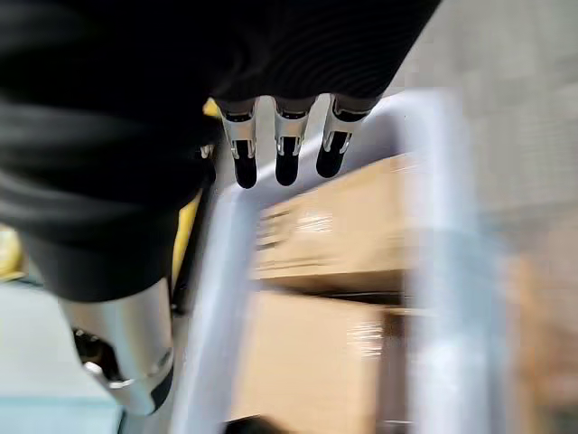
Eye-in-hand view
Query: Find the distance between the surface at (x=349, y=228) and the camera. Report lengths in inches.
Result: 15.3 inches
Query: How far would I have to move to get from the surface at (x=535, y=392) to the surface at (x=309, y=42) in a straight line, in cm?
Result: 53.9 centimeters
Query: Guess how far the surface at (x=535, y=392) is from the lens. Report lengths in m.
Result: 0.384 meters
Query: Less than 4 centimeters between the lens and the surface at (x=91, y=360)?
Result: Nope
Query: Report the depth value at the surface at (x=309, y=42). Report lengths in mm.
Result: 65 millimeters
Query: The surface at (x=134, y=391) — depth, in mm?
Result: 81 millimeters
